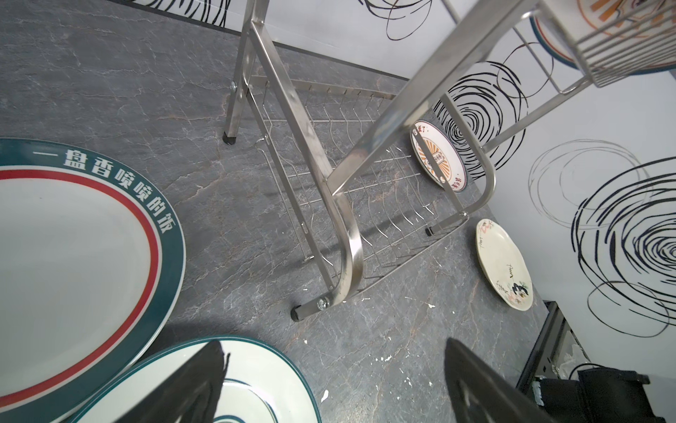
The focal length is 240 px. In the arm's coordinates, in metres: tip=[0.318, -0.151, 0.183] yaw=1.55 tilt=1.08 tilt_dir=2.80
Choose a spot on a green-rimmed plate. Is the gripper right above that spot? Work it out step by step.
Green-rimmed plate: at (92, 245)
Where the gripper would land: (244, 359)
Error right in the image: about -0.137 m
Error up in the image: about 0.079 m
Image right, in the arm's axes = (cos(yaw), sin(yaw)) = (cos(1.55), sin(1.55)) = (0.021, 1.000)
Image up, in the arm's axes = (-sin(yaw), cos(yaw)) = (-1.000, 0.021)
Move = error right * image right + error up * image up = -0.137 * (0.021, 1.000) + 0.079 * (-1.000, 0.021) = (-0.082, -0.135) m
Target = tip + move = (0.318, -0.151) + (-0.082, -0.135) = (0.236, -0.286) m
Length of the move = sqrt((-0.082)^2 + (-0.135)^2) = 0.158 m
Lined up (within 0.02 m)? 0.158 >= 0.02, so no
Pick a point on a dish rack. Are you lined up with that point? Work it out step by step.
Dish rack: at (381, 226)
Where the gripper would land: (244, 359)
Error right in the image: about 0.196 m
Error up in the image: about 0.183 m
Image right, in the arm's axes = (cos(yaw), sin(yaw)) = (cos(1.55), sin(1.55)) = (0.021, 1.000)
Image up, in the arm's axes = (-sin(yaw), cos(yaw)) = (-1.000, 0.021)
Move = error right * image right + error up * image up = 0.196 * (0.021, 1.000) + 0.183 * (-1.000, 0.021) = (-0.179, 0.200) m
Target = tip + move = (0.318, -0.151) + (-0.179, 0.200) = (0.139, 0.049) m
Length of the move = sqrt((-0.179)^2 + 0.200^2) = 0.268 m
Lined up (within 0.02 m)? 0.268 >= 0.02, so no
